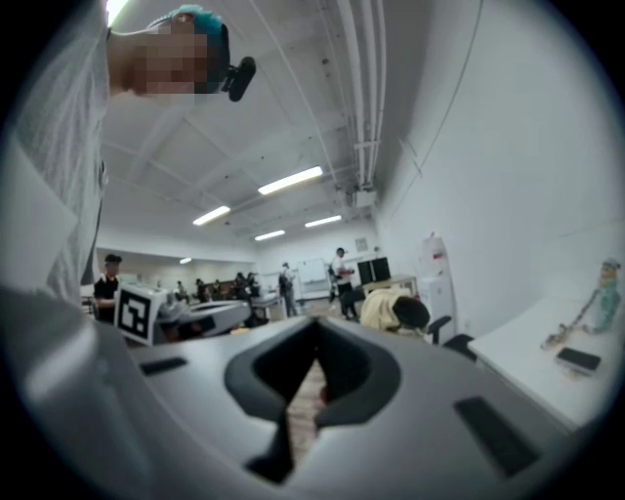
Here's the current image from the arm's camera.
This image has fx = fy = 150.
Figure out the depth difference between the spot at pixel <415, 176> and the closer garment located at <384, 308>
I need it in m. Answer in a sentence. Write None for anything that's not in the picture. The camera's distance to the spot at pixel <415, 176> is greater than its distance to the garment located at <384, 308> by 1.12 meters.
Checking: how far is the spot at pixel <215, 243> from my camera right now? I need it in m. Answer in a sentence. The range from the camera to the spot at pixel <215, 243> is 4.65 meters.
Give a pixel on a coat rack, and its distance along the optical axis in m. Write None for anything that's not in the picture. None
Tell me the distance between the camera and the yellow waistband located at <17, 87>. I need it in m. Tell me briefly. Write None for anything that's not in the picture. None
